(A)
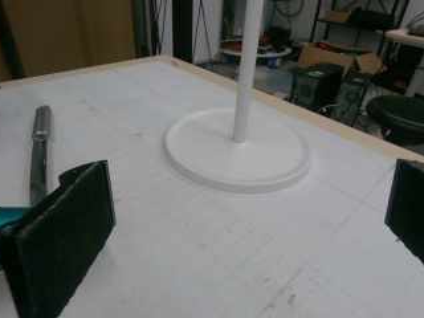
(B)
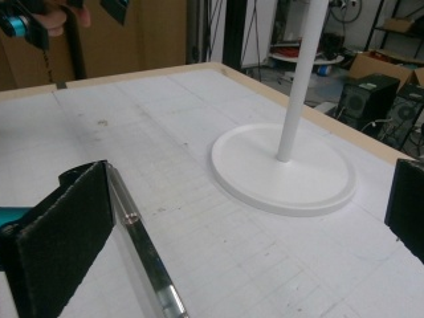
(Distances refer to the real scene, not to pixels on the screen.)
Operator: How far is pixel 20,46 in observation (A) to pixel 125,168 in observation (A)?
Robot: Approximately 155 centimetres.
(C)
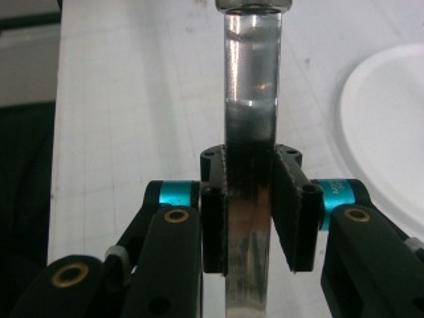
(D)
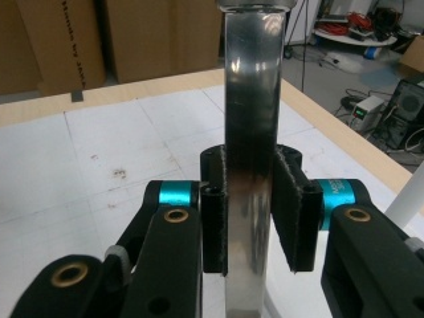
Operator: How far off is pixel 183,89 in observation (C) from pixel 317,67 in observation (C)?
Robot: Approximately 14 centimetres.
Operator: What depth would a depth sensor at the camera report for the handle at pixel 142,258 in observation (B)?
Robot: Approximately 27 centimetres.
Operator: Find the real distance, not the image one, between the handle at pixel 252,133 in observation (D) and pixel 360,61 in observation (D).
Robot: Approximately 307 centimetres.
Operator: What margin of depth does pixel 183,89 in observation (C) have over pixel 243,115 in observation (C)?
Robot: Approximately 21 centimetres.
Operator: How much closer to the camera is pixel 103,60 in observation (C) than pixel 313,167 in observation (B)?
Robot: 9 centimetres.
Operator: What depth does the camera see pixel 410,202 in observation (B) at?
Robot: Approximately 8 centimetres.
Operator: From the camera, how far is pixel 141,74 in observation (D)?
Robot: Approximately 176 centimetres.
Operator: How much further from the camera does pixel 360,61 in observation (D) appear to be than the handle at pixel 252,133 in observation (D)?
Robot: Approximately 258 centimetres.
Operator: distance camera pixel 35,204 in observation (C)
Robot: Approximately 36 centimetres.
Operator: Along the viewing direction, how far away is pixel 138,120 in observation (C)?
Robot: Approximately 27 centimetres.
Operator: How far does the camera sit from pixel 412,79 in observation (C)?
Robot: Approximately 27 centimetres.
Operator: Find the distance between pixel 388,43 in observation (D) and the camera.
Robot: Approximately 277 centimetres.
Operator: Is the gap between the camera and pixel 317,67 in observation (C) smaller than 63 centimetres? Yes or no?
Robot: Yes.
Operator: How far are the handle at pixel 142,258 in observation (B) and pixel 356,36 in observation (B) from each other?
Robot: Approximately 380 centimetres.
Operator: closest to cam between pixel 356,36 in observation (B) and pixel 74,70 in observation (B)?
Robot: Pixel 74,70 in observation (B).
